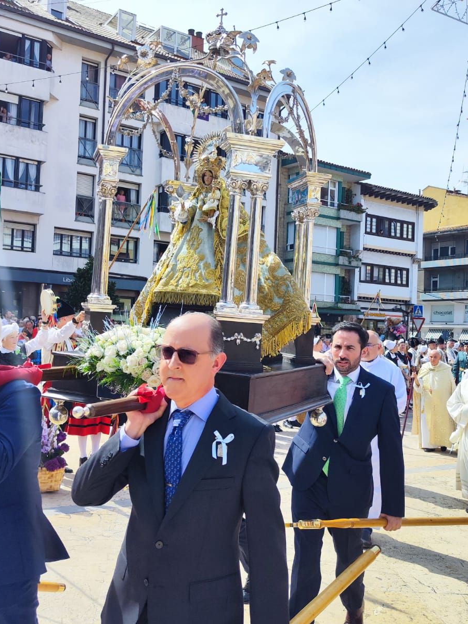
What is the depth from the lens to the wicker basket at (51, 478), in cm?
746.9
